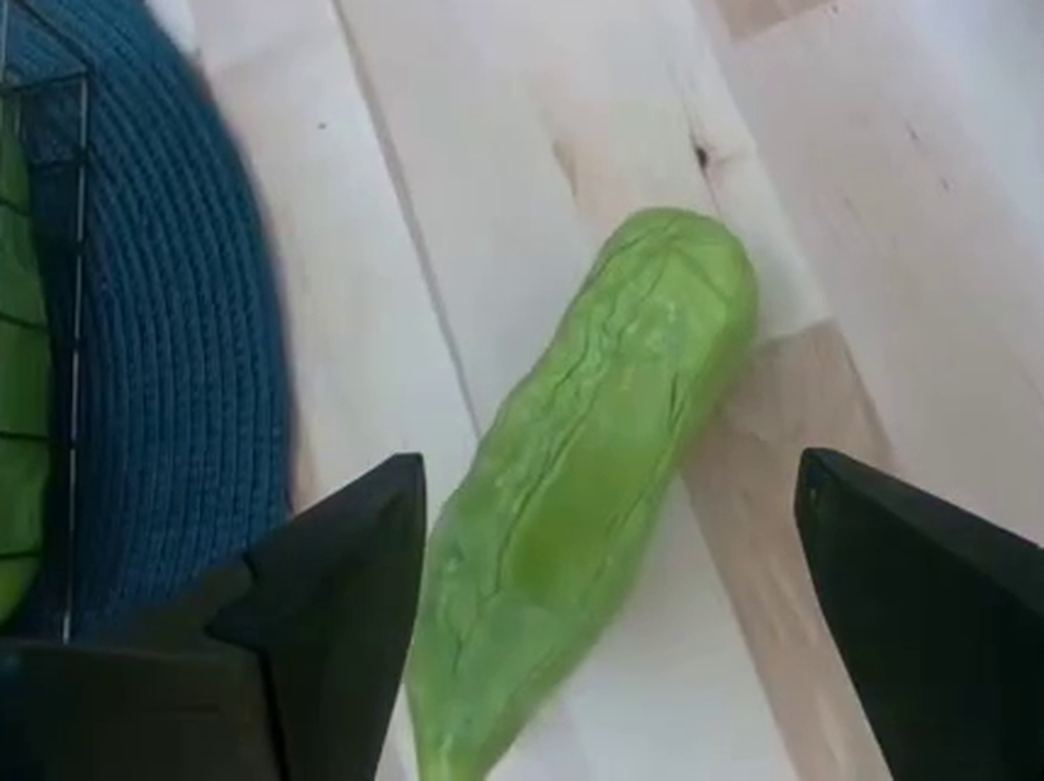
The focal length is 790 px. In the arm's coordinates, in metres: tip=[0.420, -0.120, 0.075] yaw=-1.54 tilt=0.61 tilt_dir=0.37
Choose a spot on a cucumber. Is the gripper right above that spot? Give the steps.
Cucumber: pixel (543, 529)
Going straight down, the gripper lands at: (645, 498)
Gap right in the image ≈ -0.019 m
Gap up in the image ≈ -0.006 m
Image right, in the arm's axes = (cos(yaw), sin(yaw)) = (cos(-1.54), sin(-1.54)) = (0.031, -1.000)
Image up, in the arm's axes = (-sin(yaw), cos(yaw)) = (1.000, 0.031)
Move = gap right · image right + gap up · image up = -0.019 · (0.031, -1.000) + (-0.006) · (1.000, 0.031) = (-0.007, 0.019) m
New position = tip + move = (0.420, -0.120) + (-0.007, 0.019) = (0.413, -0.101) m
Length of the move = √((-0.007)² + 0.019²) = 0.02025 m
Lined up (within 0.02 m)? 0.02025 ≥ 0.02, so no
